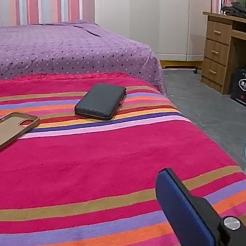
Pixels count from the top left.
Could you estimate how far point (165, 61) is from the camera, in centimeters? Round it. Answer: I'd say 292 centimeters.
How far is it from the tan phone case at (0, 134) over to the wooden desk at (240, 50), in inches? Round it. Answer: Estimated: 91 inches.
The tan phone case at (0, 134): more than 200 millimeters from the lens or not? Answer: yes
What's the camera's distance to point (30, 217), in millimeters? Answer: Maybe 254 millimeters.
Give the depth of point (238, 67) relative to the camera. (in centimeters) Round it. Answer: That's 218 centimeters.
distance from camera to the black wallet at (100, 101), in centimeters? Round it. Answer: I'd say 52 centimeters.
